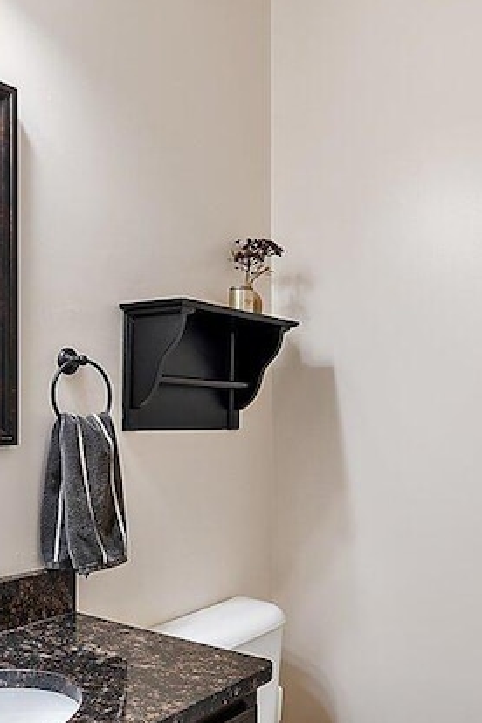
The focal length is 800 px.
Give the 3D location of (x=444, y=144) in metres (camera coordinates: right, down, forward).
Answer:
(0.54, -0.57, 2.19)

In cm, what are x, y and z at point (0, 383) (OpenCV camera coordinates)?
(-48, 5, 160)

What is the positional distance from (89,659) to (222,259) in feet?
4.03

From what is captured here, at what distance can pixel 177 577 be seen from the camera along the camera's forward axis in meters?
2.06

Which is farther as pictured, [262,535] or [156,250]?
[262,535]

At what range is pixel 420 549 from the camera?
2.16 meters

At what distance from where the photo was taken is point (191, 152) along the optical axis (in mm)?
2187

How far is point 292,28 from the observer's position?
2.52 meters

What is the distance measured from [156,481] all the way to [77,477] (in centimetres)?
37

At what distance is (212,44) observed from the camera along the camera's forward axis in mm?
2287

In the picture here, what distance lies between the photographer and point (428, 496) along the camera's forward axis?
84.8 inches

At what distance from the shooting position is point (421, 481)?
7.12ft

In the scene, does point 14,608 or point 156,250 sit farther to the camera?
point 156,250

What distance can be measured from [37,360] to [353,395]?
970mm

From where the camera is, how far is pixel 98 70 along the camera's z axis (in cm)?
190

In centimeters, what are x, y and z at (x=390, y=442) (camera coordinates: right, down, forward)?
(42, 23, 223)

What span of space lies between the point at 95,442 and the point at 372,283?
38.4 inches

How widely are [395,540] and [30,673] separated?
119 centimetres

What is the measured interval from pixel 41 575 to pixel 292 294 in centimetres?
119

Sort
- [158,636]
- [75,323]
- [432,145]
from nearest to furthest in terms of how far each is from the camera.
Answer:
1. [158,636]
2. [75,323]
3. [432,145]

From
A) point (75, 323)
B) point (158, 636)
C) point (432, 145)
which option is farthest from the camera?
point (432, 145)

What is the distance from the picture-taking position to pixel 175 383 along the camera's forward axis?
197cm
